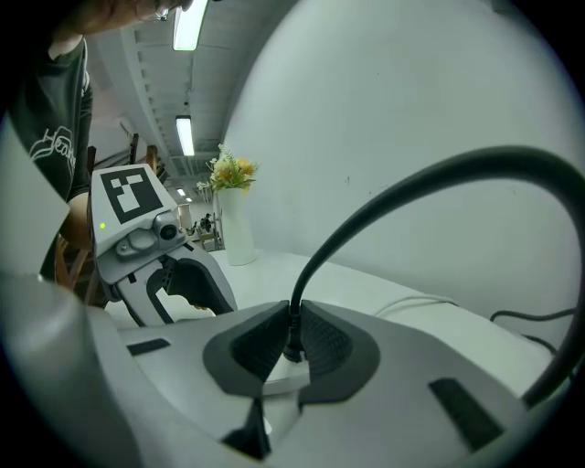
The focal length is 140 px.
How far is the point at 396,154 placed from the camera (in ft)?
0.69

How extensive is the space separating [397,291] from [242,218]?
17.19 inches

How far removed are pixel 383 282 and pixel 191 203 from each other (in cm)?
533.5

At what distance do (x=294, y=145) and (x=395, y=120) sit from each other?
35.4cm

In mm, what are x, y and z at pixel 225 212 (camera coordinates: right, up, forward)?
(-211, 64, 400)

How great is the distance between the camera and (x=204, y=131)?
2060 millimetres

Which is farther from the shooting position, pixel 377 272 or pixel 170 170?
pixel 170 170

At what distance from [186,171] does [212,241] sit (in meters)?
2.27

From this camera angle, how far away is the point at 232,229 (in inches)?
16.17

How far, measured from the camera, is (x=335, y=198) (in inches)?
14.04

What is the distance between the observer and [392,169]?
0.22 metres

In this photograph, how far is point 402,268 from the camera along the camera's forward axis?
0.23 meters

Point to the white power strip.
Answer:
[279, 377]

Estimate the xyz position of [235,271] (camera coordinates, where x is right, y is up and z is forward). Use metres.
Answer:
(-0.168, -0.112, 0.374)

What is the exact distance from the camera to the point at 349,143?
0.29m

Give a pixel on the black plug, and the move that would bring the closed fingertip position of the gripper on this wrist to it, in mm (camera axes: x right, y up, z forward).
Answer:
[292, 350], offset (7, -59, 2)

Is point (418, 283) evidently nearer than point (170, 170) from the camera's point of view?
Yes

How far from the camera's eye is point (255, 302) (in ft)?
0.75

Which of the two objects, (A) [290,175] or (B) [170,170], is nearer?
(A) [290,175]
